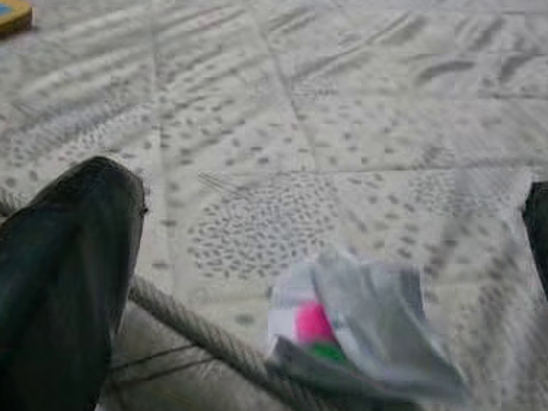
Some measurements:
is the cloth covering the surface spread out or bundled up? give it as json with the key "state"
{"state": "spread out"}
What distance is the crumpled wrapper @ [363, 325] from the camera at? (Unit: inches) Use a full sentence.
The estimated depth of the crumpled wrapper @ [363, 325] from the camera is 10 inches.
Does the crumpled wrapper @ [363, 325] stretch wider than 2.8 inches? (yes/no)
no
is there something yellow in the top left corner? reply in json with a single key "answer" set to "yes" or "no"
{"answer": "yes"}
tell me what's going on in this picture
a pale cloth with grey speckled patterns covers the surface, and a crumpled whitish wrapper with pink and green patches lies on it between two dark gripper fingers. a grey rope-like cord runs across the lower part, and the edge of something yellow pokes in at the top left.
